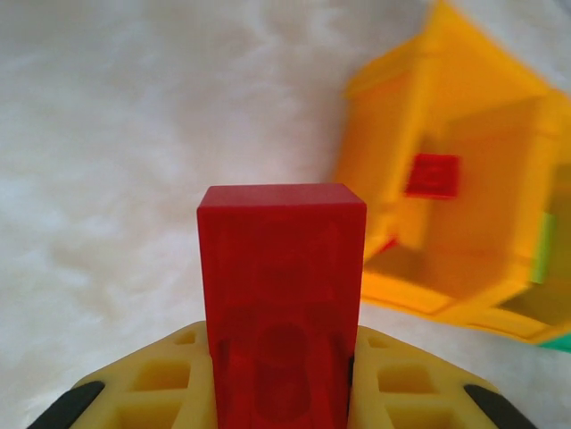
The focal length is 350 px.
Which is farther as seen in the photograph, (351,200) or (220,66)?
(220,66)

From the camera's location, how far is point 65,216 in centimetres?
18.8

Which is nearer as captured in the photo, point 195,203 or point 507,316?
point 195,203

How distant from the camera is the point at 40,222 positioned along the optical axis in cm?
18.4

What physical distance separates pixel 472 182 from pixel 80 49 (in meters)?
0.28

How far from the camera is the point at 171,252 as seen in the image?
0.695 ft

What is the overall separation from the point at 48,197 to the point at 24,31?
8.6 centimetres

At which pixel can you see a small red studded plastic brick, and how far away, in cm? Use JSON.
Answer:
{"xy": [280, 287], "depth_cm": 6.8}

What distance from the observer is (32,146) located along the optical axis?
0.596ft

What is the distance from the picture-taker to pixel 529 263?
23.0 centimetres

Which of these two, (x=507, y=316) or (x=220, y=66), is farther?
(x=507, y=316)

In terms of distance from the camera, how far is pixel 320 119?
9.97 inches

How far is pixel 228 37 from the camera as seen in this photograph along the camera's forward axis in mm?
224

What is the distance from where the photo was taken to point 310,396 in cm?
7.4

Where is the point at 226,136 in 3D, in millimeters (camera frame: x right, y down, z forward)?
(-34, -52, 225)

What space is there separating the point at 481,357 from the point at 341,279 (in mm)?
339

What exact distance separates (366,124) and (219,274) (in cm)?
19.1

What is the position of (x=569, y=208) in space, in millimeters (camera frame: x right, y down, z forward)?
(269, -8, 321)
